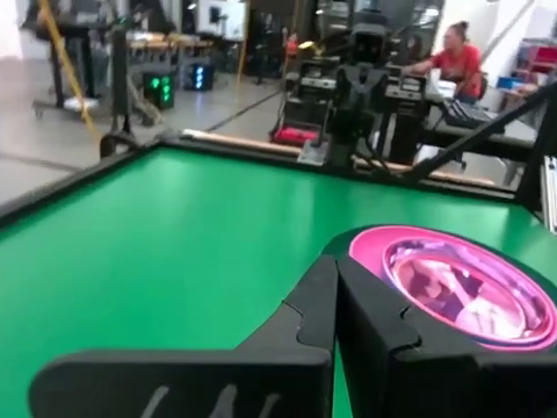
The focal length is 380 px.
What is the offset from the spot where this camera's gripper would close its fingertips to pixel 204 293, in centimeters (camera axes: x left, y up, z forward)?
(9.0, -6.5, 27.7)

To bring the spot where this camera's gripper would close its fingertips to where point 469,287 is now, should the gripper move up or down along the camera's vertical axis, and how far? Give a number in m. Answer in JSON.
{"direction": "down", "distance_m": 0.060}

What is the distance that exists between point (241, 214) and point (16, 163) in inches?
126.05

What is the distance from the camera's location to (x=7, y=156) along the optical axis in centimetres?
317.9

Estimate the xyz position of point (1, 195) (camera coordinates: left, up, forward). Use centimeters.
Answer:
(178.9, 8.6, 251.5)

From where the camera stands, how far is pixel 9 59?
5653mm

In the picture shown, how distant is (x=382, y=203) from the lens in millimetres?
667

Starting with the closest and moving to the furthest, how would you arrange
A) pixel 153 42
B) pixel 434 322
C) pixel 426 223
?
pixel 434 322
pixel 426 223
pixel 153 42

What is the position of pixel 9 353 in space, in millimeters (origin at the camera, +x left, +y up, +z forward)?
(206, -111, 296)

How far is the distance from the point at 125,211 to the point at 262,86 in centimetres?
508.4

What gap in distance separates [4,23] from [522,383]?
23.237 ft

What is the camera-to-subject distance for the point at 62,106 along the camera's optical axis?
4.473m

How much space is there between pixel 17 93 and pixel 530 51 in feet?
21.585

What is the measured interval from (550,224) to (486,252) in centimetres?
31.8

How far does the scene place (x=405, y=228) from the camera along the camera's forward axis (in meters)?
0.449

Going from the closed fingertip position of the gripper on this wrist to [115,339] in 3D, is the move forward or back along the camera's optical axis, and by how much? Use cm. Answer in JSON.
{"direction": "forward", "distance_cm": 21.0}

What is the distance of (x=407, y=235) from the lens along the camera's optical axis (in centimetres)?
43.9

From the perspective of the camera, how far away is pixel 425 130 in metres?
1.096

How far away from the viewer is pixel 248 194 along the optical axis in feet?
2.103

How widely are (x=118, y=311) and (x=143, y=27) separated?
16.450 ft

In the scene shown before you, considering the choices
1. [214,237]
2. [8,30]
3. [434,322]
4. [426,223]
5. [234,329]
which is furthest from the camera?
[8,30]

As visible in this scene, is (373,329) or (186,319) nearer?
(373,329)

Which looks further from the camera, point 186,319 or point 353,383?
point 186,319

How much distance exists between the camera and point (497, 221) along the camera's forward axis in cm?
64.6

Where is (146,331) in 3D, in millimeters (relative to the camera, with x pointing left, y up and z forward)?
(113, -106, 329)

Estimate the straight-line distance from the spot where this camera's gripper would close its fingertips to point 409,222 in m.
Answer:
0.530

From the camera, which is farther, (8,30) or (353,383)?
(8,30)
